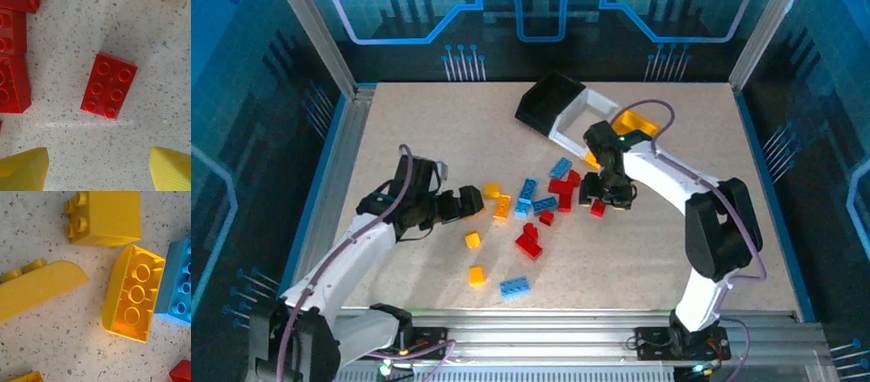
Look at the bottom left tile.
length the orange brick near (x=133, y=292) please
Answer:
64 mm
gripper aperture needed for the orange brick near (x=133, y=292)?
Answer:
36 mm
